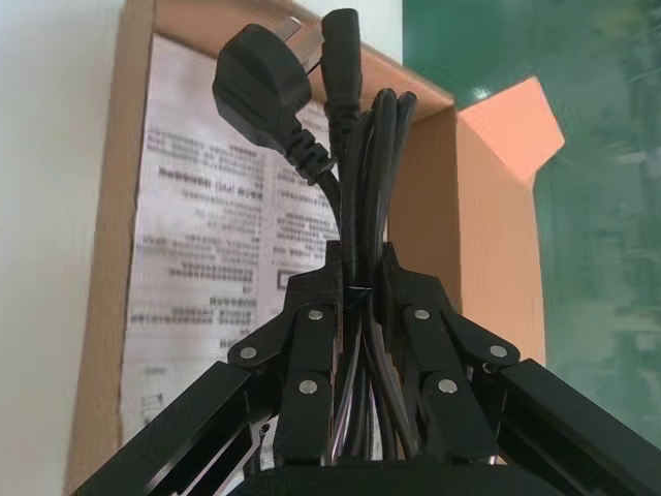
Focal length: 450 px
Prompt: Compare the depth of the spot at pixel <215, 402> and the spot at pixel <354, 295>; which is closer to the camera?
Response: The spot at pixel <215, 402>

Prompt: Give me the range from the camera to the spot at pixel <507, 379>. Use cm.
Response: Approx. 8.9 cm

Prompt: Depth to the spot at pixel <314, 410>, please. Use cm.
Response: Approx. 7.9 cm

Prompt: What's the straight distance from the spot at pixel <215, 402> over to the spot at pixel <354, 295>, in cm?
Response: Approx. 5.8 cm

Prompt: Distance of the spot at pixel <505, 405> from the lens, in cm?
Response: Approx. 9.2 cm

